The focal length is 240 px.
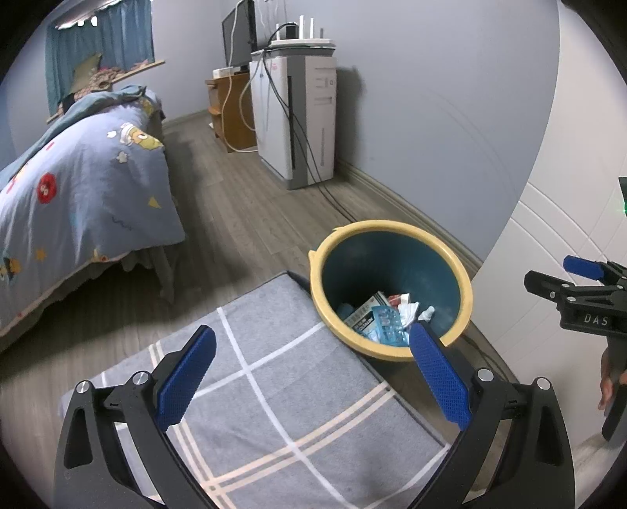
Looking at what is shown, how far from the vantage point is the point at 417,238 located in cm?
41.8

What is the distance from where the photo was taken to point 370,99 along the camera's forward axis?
0.737 meters

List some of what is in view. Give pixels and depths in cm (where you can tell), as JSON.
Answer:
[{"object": "white appliance", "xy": [306, 118], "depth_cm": 80.9}, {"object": "blue patterned quilt", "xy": [78, 176]}, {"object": "blue blister pack", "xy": [386, 323], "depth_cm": 45.8}, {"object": "grey checked cushion", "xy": [282, 399], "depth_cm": 25.9}, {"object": "wooden cabinet", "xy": [231, 110], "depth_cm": 116.5}]

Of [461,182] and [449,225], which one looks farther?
[449,225]

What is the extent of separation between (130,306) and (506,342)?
1.094 m

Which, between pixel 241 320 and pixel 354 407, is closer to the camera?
pixel 354 407

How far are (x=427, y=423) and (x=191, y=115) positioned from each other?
3290 mm

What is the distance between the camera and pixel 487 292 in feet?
1.592

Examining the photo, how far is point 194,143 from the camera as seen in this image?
1584mm

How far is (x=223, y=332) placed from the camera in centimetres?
31.9

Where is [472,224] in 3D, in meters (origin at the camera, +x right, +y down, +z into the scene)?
(0.479, -0.103, 0.612)

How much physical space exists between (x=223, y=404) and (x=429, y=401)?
0.441 metres

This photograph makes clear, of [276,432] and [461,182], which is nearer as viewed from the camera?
[276,432]

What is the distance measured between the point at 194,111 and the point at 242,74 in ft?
5.937

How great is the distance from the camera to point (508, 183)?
1.481 feet

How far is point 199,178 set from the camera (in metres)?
1.134

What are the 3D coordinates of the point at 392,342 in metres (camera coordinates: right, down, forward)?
(0.152, 0.161, 0.429)

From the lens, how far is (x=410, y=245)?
0.436m
